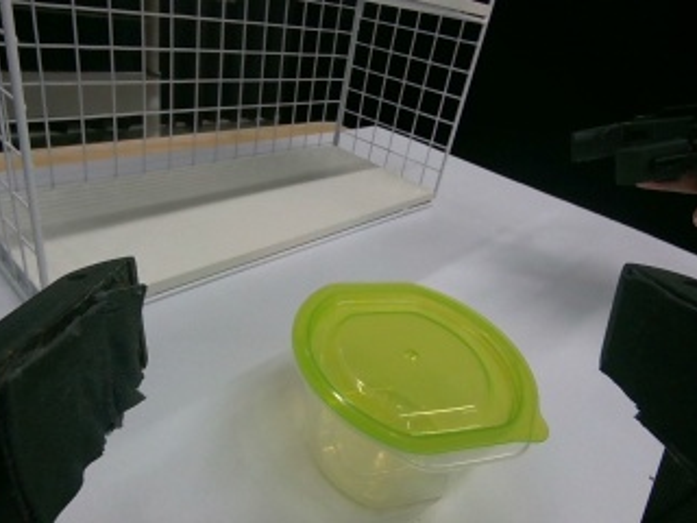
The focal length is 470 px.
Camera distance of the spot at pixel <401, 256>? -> 41 centimetres
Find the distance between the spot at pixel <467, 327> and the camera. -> 23 centimetres
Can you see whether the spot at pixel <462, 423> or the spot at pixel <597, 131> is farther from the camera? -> the spot at pixel <597, 131>
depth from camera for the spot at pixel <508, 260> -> 45 centimetres
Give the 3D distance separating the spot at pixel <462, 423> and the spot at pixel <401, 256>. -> 23 centimetres
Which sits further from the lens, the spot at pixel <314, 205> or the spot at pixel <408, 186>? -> the spot at pixel <408, 186>
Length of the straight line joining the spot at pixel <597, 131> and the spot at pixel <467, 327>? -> 25 centimetres
